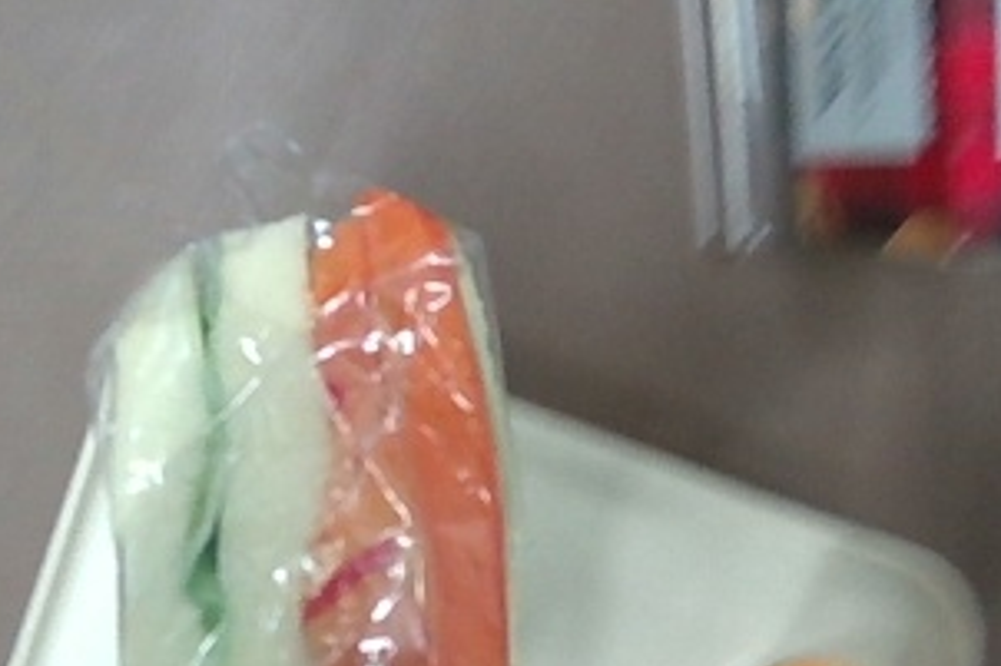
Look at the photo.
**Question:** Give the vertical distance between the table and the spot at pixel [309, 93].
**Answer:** 0.0 cm.

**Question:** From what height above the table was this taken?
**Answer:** 36.1 cm.

